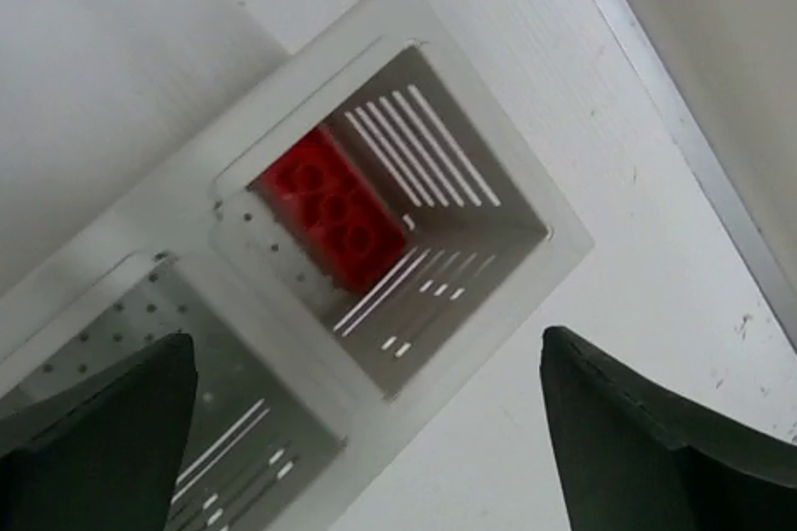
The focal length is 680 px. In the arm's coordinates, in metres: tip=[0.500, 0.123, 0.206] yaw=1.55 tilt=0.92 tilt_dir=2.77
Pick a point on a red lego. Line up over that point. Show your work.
Red lego: at (337, 207)
Going straight down, the gripper lands at: (310, 324)
Offset right in the picture ~ 0.035 m
Offset up in the picture ~ 0.037 m
Picture right, in the arm's axes = (cos(yaw), sin(yaw)) = (cos(1.55), sin(1.55)) = (0.021, 1.000)
Picture up, in the arm's axes = (-sin(yaw), cos(yaw)) = (-1.000, 0.021)
Move = offset right * picture right + offset up * picture up = 0.035 * (0.021, 1.000) + 0.037 * (-1.000, 0.021) = (-0.036, 0.036) m
Goal = tip + move = (0.500, 0.123) + (-0.036, 0.036) = (0.464, 0.159) m
Length of the move = sqrt((-0.036)**2 + 0.036**2) = 0.051 m
Lined up before moving (within 0.02 m)? 0.051 >= 0.02, so no
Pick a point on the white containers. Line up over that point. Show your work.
White containers: at (526, 289)
Going straight down, the gripper lands at: (310, 324)
Offset right in the picture ~ 0.071 m
Offset up in the picture ~ 0.007 m
Picture right, in the arm's axes = (cos(yaw), sin(yaw)) = (cos(1.55), sin(1.55)) = (0.021, 1.000)
Picture up, in the arm's axes = (-sin(yaw), cos(yaw)) = (-1.000, 0.021)
Move = offset right * picture right + offset up * picture up = 0.071 * (0.021, 1.000) + 0.007 * (-1.000, 0.021) = (-0.006, 0.071) m
Goal = tip + move = (0.500, 0.123) + (-0.006, 0.071) = (0.494, 0.194) m
Length of the move = sqrt((-0.006)**2 + 0.071**2) = 0.071 m
Lined up before moving (within 0.02 m)? 0.071 >= 0.02, so no
